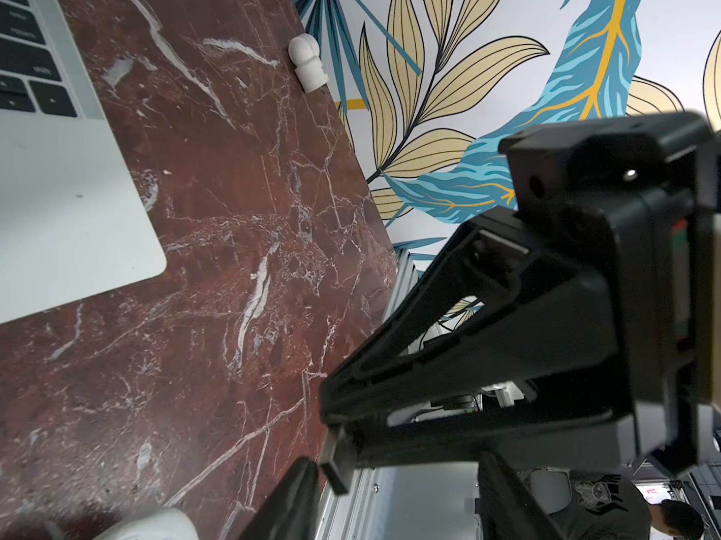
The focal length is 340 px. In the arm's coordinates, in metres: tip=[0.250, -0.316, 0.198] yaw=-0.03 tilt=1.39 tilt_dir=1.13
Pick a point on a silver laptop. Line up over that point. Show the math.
Silver laptop: pixel (31, 228)
Spot straight below the gripper: (398, 467)
Offset right in the picture ≈ -0.062 m
Offset up in the picture ≈ 0.103 m
Picture right, in the arm's axes = (cos(yaw), sin(yaw)) = (cos(-0.03), sin(-0.03)) = (1.000, -0.030)
Picture up, in the arm's axes = (-sin(yaw), cos(yaw)) = (0.030, 1.000)
Move = offset right * picture right + offset up * picture up = -0.062 * (1.000, -0.030) + 0.103 * (0.030, 1.000) = (-0.059, 0.105) m
Goal = tip + move = (0.250, -0.316) + (-0.059, 0.105) = (0.191, -0.211) m
Distance to move = sqrt((-0.059)^2 + 0.105^2) = 0.120 m
Lined up before moving (within 0.02 m)? 0.120 >= 0.02, so no
